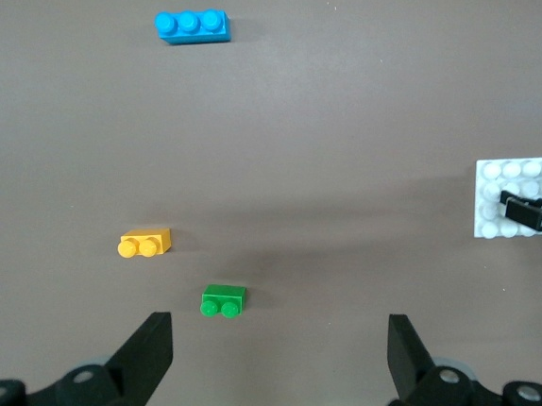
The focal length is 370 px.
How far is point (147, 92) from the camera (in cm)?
55.8
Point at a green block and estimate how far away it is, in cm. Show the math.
Location: (225, 299)
Edges: (202, 299), (244, 303)
Size in the image = √((244 − 202)² + (303 − 299)²) = 42 px
Physical size ≈ 6.6 cm
Distance = focal length × physical size ÷ size in the image = 370 × 6.6 ÷ 42 = 58.1 cm
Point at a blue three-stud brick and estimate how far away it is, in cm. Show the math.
Location: (187, 27)
Edges: (157, 28), (229, 24)
Size in the image = √((229 − 157)² + (28 − 24)²) = 72 px
Physical size ≈ 9.7 cm
Distance = focal length × physical size ÷ size in the image = 370 × 9.7 ÷ 72 = 49.8 cm
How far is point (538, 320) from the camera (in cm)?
62.9
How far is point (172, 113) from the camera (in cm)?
56.4
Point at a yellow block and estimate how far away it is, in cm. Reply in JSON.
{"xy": [152, 241], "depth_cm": 55.2}
